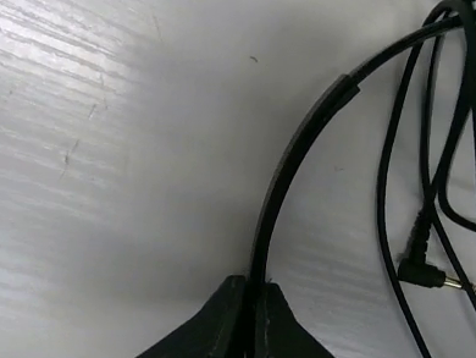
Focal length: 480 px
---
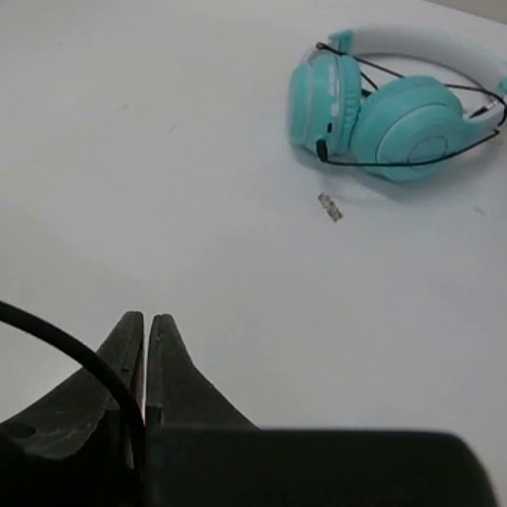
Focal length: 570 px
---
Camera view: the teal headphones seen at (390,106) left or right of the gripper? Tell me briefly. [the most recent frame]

Right, as far as I can tell.

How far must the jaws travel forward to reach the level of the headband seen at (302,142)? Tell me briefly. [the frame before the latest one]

2.4 cm along the approach axis.

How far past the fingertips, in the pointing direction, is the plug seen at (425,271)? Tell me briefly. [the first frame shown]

0.7 cm more.

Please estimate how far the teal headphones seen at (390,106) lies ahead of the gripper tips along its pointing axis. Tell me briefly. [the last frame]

Approximately 28.0 cm.

